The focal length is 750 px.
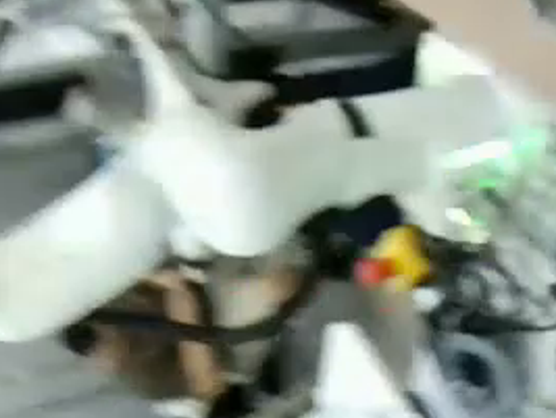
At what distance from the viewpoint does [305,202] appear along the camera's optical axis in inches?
30.81

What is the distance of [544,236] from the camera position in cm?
82.5

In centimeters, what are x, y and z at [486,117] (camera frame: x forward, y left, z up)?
(85.6, -24.2, 10.7)

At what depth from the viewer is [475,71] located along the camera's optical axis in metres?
0.90

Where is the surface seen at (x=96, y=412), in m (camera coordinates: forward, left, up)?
(3.424, 0.842, -0.963)

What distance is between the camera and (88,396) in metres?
3.48

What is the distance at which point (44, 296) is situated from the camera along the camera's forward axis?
28.31 inches

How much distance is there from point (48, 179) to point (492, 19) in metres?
4.63

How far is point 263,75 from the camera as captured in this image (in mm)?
2103

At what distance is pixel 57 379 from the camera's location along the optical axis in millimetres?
3509

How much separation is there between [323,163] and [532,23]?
28.2cm

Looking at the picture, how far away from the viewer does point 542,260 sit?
833 millimetres

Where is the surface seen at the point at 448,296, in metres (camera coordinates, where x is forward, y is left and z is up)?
(1.049, -0.242, -0.119)

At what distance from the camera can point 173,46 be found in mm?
2052

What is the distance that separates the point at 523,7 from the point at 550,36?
1.53 inches

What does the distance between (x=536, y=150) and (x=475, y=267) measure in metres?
0.22
